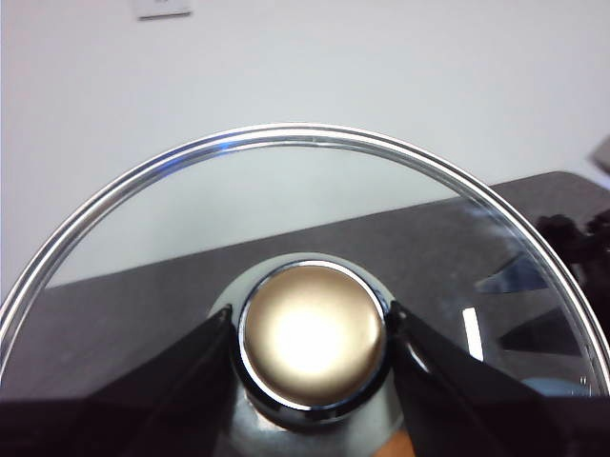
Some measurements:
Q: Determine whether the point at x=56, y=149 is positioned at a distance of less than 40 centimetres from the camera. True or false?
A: False
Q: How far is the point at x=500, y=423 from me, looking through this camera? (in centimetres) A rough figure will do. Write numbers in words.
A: Seven centimetres
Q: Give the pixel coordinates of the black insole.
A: Can't see any black insole
